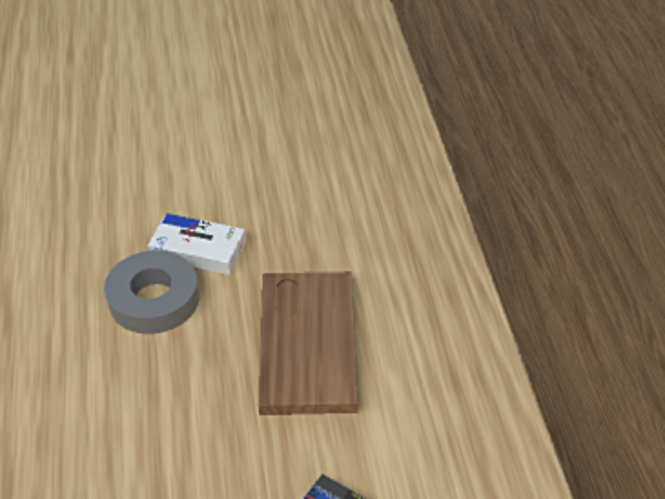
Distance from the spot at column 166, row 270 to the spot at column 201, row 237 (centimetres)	4.6 cm
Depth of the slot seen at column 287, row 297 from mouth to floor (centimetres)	0.3 cm
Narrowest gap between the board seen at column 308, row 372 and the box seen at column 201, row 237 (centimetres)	2.9 cm
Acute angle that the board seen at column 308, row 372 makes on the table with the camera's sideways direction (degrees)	89°
